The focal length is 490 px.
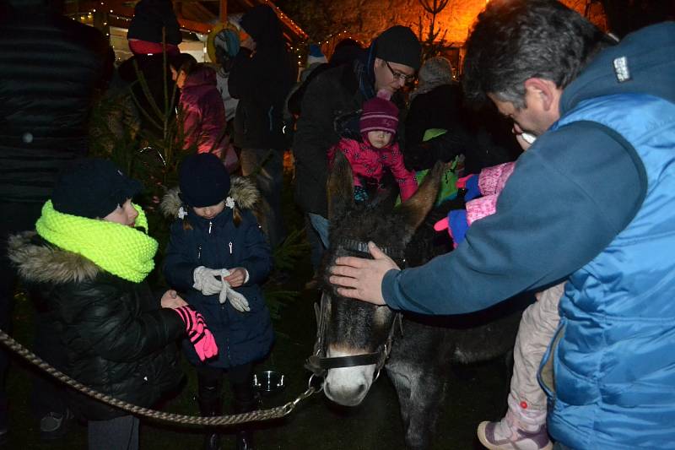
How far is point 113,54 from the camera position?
488cm

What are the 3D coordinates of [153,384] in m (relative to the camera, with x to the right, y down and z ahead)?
(-1.02, 0.88, 2.70)

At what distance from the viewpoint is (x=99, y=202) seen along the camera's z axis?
7.88ft

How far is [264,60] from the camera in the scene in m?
5.53

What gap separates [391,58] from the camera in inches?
157

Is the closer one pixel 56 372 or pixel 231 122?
pixel 56 372

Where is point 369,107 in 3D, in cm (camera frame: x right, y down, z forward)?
(26, -93, 389)

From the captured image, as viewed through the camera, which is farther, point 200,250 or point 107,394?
point 200,250

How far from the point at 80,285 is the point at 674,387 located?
2420 mm

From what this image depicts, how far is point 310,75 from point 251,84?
1471 mm

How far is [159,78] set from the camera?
4.66 meters

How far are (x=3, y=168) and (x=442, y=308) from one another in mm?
2941

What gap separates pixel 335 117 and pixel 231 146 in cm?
149

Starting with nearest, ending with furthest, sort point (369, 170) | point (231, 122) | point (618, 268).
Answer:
point (618, 268)
point (369, 170)
point (231, 122)

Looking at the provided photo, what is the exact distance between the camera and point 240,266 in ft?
10.4

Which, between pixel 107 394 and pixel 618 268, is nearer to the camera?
pixel 618 268

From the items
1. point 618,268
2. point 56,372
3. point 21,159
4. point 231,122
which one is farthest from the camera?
point 231,122

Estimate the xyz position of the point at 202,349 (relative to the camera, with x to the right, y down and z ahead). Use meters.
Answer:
(-0.76, 0.71, 2.77)

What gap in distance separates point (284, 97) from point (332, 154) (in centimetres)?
203

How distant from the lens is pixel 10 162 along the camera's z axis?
3.10 m

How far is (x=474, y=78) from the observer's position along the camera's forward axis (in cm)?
182

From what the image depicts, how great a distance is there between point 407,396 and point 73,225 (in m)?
2.25

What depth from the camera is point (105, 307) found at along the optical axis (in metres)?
2.40
